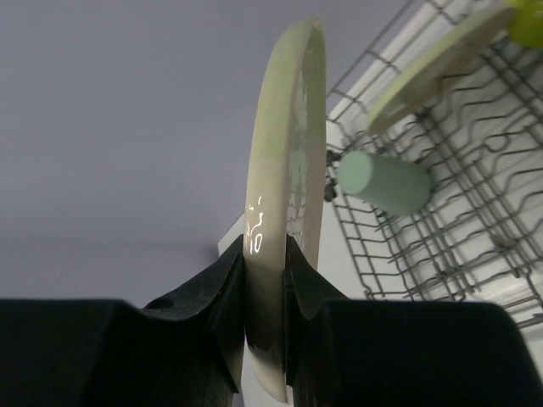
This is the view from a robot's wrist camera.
Depth reading at point (53,36)?
=> I'd estimate 481 millimeters.
How far apart are point (277,338) and point (428,20) in real space, point to point?
=> I'd say 622 millimeters.
Point (235,278) — depth?
=> 95 millimeters from the camera.
Estimate the camera's range to point (487,128).
=> Depth: 453 millimeters.
From where this photo was taken, how far away is point (277,338)?
=> Approximately 112 millimeters.
For the log: distance between point (422,131) and point (235,278)?
=> Somewhere around 518 millimeters.
Please determine how far apart point (391,248) and point (487,128) are.
=> Around 225 millimeters.
From the camera, how far is point (422,131)?
=> It's roughly 532 millimeters from the lens.
